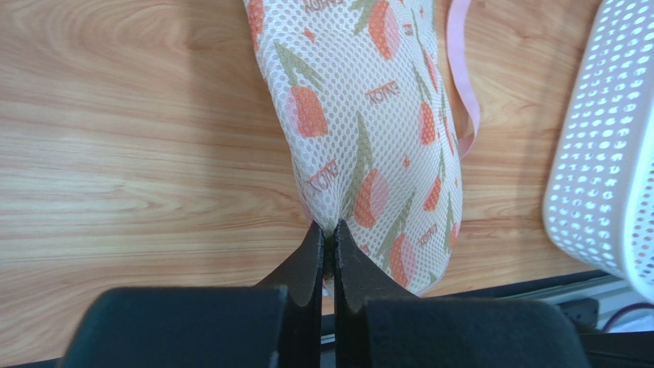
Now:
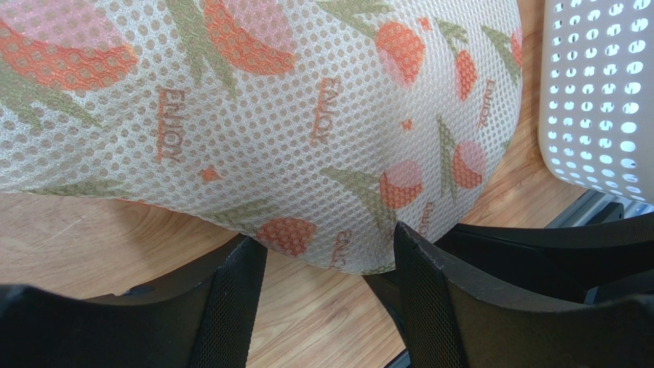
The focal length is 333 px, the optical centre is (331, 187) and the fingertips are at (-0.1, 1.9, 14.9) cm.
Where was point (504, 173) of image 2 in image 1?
[512, 213]
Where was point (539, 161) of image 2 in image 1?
[539, 222]
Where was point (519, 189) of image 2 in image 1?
[521, 233]
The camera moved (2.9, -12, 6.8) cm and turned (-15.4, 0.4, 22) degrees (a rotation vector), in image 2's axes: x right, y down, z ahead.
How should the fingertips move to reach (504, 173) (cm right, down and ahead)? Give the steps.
In image 1: (512, 213)
Lens distortion: small
Without the rotation = (512, 213) rotated by (15.4, -0.4, -22) degrees = (496, 52)
Shift in y = 52 − 173 = -121 px
Pixels from centre = 52 − 187 = -135 px
Depth = (focal length × move down − pixels from centre × move ahead) ÷ shift = (333 × (-12) − (-135) × 6.8) ÷ (-121) = (-3996 − (-918)) ÷ (-121) = -3078 ÷ (-121) = 25.4 cm
Right of the camera = (x − centre x) × depth ÷ focal length = (504 − 331) × 25.4 ÷ 333 = 13.2 cm
Down from the camera = (y − centre y) × depth ÷ focal length = (173 − 187) × 25.4 ÷ 333 = -1.1 cm
From the fingertips = (right, down, depth) − fingertips = (13.2, -1.1, 25.4) − (-0.1, 1.9, 14.9) = (13.3, -3.0, 10.5) cm
Between the fingers? no
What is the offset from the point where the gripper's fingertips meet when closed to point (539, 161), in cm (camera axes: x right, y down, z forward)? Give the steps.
In image 1: (539, 222)
Lens distortion: small
Without the rotation = (539, 222) rotated by (15.4, -0.4, -22) degrees = (525, 50)
Shift in y = 50 − 161 = -111 px
Pixels from centre = 50 − 187 = -137 px
Depth = (focal length × move down − pixels from centre × move ahead) ÷ shift = (333 × (-12) − (-137) × 6.8) ÷ (-111) = (-3996 − (-931.6)) ÷ (-111) = -3064.4 ÷ (-111) = 27.6 cm
Right of the camera ≈ 17.4 cm
Down from the camera ≈ -2.2 cm
From the fingertips = (right, down, depth) − fingertips = (17.4, -2.2, 27.6) − (-0.1, 1.9, 14.9) = (17.5, -4.1, 12.7) cm
Between the fingers? no
